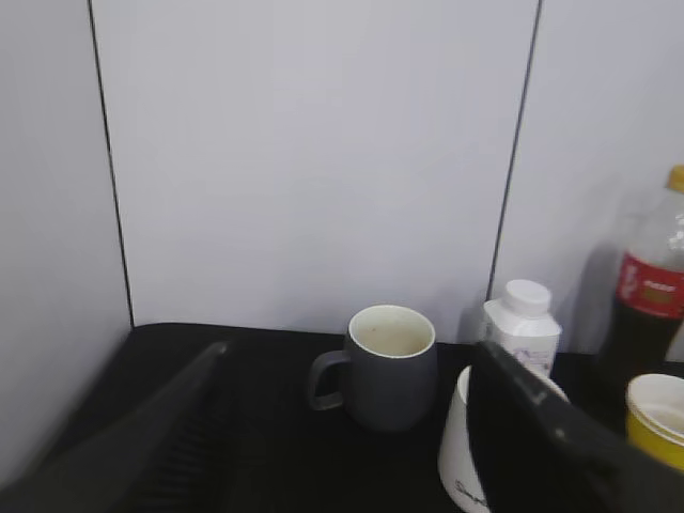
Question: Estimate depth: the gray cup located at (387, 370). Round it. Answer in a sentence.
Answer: In camera coordinates, the gray cup located at (387, 370) has a depth of 0.42 metres.

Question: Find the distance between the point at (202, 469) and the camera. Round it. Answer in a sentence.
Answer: The z-distance from the camera to the point at (202, 469) is 0.08 metres.

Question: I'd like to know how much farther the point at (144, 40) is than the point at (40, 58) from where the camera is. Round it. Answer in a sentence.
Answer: Seen from the camera, the point at (144, 40) lies further off than the point at (40, 58) by about 0.07 metres.

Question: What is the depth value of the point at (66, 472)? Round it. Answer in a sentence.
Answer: From the look of it, the point at (66, 472) is 0.07 metres from the camera.

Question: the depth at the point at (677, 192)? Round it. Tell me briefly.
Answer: The point at (677, 192) sits 0.44 metres from the camera.

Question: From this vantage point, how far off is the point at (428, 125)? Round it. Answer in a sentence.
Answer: The camera is separated from the point at (428, 125) by 0.50 metres.

